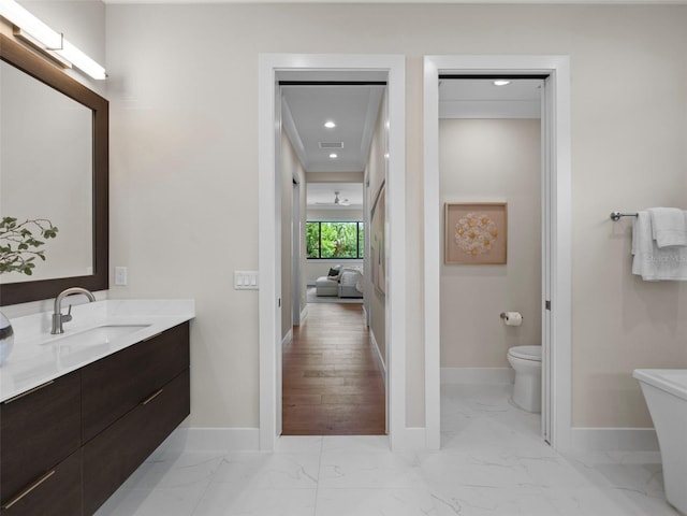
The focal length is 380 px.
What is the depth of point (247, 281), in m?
2.250
